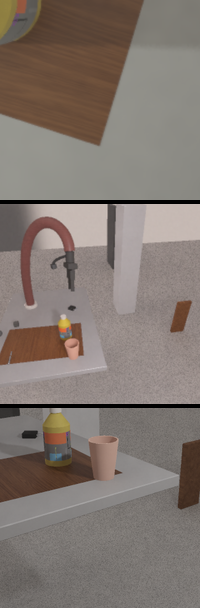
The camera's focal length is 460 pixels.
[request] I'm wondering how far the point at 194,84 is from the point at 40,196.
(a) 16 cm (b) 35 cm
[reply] a
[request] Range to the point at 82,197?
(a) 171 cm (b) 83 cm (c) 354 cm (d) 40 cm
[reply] d
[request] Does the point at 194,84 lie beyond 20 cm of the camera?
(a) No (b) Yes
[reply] b
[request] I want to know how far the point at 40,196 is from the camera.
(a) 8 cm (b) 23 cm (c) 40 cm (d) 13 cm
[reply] c
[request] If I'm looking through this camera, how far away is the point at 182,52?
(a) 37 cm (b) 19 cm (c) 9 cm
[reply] a
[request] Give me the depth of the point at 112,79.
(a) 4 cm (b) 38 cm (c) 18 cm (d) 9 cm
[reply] b
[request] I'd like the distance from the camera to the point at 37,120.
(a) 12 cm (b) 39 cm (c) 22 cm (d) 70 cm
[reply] b
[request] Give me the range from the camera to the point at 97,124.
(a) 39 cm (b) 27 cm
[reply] a
